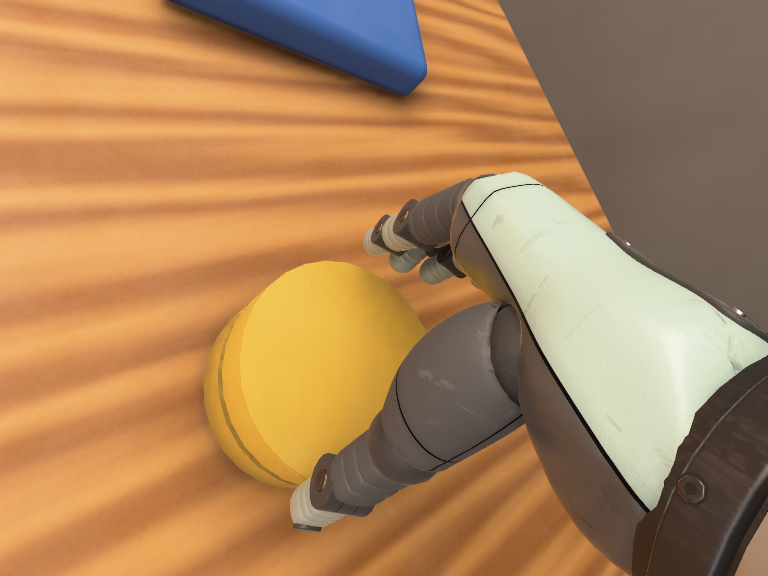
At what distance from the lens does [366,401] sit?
20.3 centimetres

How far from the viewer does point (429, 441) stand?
10.9 centimetres

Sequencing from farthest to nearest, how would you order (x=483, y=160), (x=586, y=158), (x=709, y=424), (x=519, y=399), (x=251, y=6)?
1. (x=586, y=158)
2. (x=483, y=160)
3. (x=251, y=6)
4. (x=519, y=399)
5. (x=709, y=424)

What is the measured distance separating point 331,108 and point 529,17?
3.422 ft

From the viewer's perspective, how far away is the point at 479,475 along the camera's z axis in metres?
0.291

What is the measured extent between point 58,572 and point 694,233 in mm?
1158

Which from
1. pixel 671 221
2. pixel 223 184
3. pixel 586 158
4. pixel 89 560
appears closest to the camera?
pixel 89 560

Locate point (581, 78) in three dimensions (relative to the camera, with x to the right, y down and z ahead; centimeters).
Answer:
(46.1, -48.9, 107.9)

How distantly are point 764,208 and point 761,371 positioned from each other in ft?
3.579

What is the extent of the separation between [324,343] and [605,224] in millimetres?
431

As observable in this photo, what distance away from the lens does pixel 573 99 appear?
43.44 inches

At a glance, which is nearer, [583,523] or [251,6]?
[583,523]

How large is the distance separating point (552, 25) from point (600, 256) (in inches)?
48.43

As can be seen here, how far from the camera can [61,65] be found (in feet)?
0.743

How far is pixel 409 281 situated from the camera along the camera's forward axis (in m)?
0.313

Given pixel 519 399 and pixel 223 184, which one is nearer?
pixel 519 399

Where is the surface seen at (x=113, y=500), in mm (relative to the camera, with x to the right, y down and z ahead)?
(-106, 83, 181)

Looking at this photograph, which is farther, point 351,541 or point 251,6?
point 251,6

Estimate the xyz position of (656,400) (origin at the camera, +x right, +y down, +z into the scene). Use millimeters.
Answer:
(40, 17, 68)

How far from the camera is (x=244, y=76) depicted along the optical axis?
291mm

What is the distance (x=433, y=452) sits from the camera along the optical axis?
111mm

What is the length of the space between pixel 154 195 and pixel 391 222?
12.6cm

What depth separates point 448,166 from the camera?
384 mm
